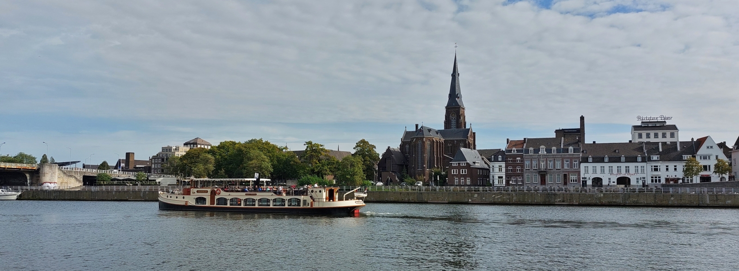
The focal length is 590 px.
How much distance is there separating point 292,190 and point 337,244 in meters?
29.8

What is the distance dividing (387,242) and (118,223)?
99.5 feet

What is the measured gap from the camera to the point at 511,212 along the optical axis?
249ft

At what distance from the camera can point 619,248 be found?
4284 cm

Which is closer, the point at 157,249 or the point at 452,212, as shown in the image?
the point at 157,249

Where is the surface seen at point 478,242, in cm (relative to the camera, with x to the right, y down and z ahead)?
(849, 827, 4569)

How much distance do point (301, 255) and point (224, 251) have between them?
18.4 ft

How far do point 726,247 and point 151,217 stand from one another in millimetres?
56270

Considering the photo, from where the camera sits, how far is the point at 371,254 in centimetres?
3988

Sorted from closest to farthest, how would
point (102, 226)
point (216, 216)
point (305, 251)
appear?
point (305, 251), point (102, 226), point (216, 216)

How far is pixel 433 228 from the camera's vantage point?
181 ft

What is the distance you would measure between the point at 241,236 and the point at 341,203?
21.1 metres

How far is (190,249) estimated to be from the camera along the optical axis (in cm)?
4141

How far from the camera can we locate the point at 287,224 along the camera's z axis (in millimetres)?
59031

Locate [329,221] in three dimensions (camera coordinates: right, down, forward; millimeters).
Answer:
(-4279, 9121, 62250)

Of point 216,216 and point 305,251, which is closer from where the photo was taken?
point 305,251

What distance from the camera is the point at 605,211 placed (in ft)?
252

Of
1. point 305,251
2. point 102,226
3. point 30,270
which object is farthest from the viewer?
point 102,226

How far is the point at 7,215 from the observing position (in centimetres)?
6988

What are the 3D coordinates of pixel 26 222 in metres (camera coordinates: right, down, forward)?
(-35.14, 8.91, 60.16)

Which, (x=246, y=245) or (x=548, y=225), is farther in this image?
(x=548, y=225)

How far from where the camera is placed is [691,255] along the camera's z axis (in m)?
39.3

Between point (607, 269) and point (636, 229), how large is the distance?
22.3 meters
